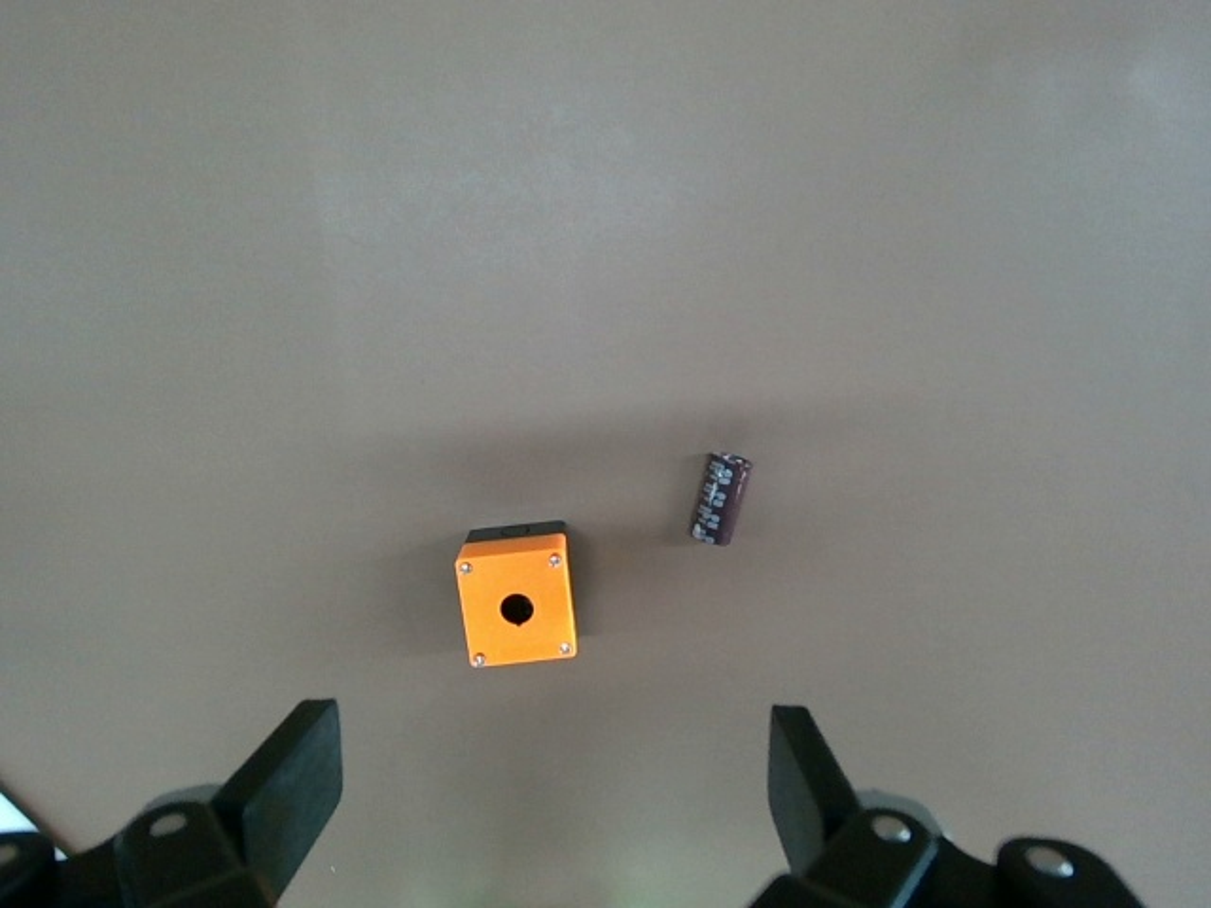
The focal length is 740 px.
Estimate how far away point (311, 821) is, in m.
0.13
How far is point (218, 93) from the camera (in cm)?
46.1
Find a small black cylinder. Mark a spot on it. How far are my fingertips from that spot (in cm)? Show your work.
Where the fingertips would meet: at (562, 723), depth ≈ 16.4 cm
Small black cylinder: at (719, 496), depth ≈ 51.4 cm
Ahead = object depth - fingertip depth = 51.4 - 16.4 = 35.0 cm
Right of the fingertips ≈ 8.8 cm
Down from the fingertips ≈ -3.2 cm
Distance = √(ahead² + right² + down²) = √(35.0² + 8.8² + (-3.2)²) = 36.2 cm
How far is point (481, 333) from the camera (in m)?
0.50
